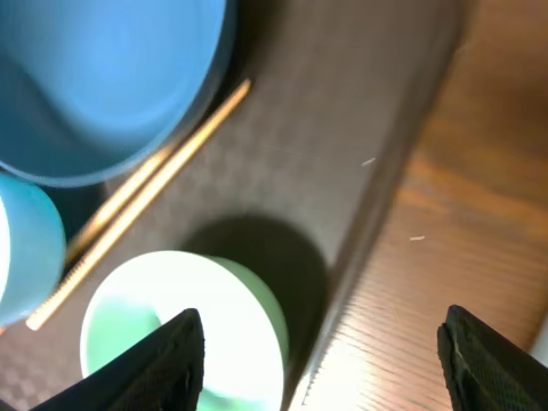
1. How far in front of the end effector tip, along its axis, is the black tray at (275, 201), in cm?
13.8 cm or so.
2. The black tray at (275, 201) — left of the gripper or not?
yes
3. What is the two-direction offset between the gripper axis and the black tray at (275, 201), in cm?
Shift 2.6 cm to the left and 2.3 cm down.
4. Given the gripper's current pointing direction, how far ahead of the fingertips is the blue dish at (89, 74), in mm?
About 201 mm, forward only.
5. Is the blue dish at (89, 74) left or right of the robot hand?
left
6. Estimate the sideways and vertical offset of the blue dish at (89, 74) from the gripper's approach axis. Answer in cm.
The alignment correction needed for the blue dish at (89, 74) in the gripper's own frame is 16.1 cm to the left and 4.6 cm up.
